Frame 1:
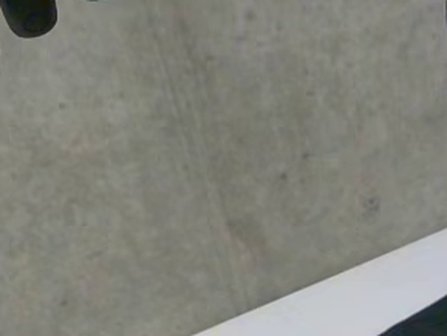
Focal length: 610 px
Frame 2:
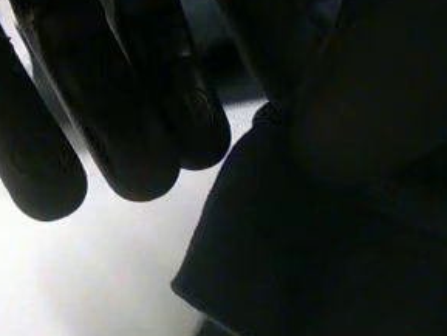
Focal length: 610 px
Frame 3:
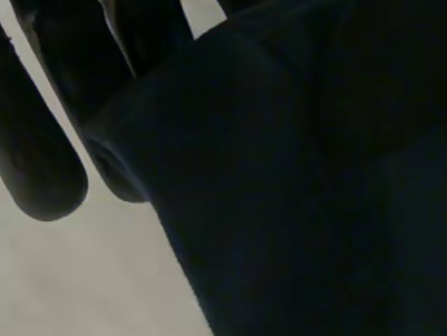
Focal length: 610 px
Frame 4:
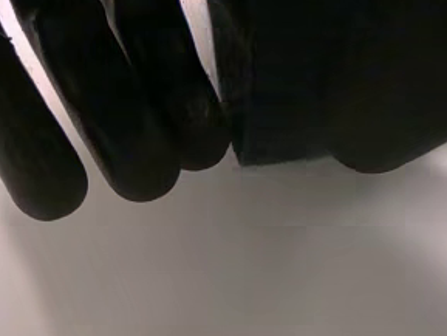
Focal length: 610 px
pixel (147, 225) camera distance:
14.6 centimetres.
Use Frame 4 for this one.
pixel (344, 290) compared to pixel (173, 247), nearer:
Pixel (344, 290).
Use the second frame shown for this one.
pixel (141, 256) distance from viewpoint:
24.4 centimetres.
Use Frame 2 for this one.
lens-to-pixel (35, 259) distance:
27.4 centimetres.
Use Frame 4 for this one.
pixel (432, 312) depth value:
10.8 centimetres.
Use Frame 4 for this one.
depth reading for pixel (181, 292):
13.0 centimetres.
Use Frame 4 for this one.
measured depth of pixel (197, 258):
13.4 centimetres.
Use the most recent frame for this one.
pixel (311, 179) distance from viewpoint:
13.8 centimetres.
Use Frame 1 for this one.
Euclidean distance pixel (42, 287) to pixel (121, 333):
11.2 centimetres.
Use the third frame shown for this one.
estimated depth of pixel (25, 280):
55.0 centimetres.
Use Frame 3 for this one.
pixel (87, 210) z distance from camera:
56.6 centimetres.
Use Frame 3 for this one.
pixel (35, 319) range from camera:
55.0 centimetres.
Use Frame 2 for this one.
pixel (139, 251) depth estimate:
24.6 centimetres.
